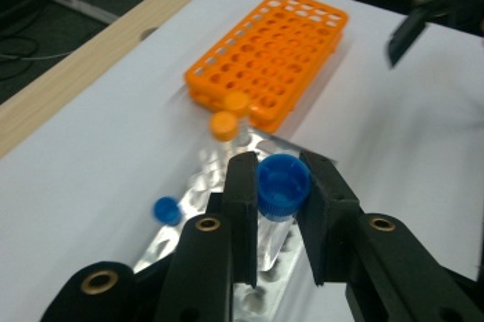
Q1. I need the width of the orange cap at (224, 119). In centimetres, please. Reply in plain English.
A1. The physical width of the orange cap at (224, 119) comes out to 2.0 cm.

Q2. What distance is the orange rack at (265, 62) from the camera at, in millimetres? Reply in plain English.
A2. The camera is separated from the orange rack at (265, 62) by 370 mm.

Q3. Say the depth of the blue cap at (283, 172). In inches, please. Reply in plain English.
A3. The camera is separated from the blue cap at (283, 172) by 4.0 in.

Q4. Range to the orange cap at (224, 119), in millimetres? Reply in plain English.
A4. The distance between the lens and the orange cap at (224, 119) is 216 mm.

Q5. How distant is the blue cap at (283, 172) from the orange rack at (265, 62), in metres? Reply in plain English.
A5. The segment joining the orange rack at (265, 62) and the blue cap at (283, 172) has a length of 0.295 m.

